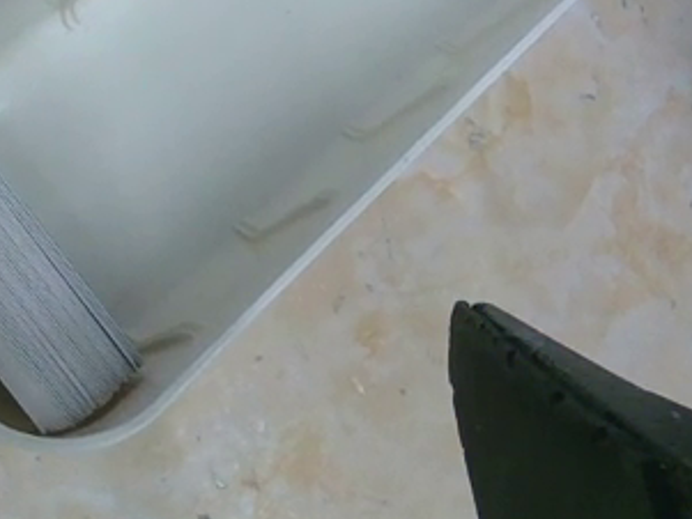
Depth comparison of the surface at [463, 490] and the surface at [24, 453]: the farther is the surface at [463, 490].
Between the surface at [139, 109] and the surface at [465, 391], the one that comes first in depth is the surface at [465, 391].
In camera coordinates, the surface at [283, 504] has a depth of 0.313 m.
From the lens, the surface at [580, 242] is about 0.390 m away.
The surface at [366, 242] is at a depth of 0.345 m.
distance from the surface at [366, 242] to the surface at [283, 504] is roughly 0.091 m
